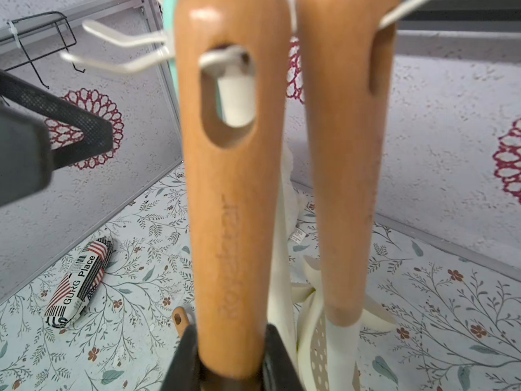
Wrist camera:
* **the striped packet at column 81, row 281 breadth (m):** 0.06
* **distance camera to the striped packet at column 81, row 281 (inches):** 19
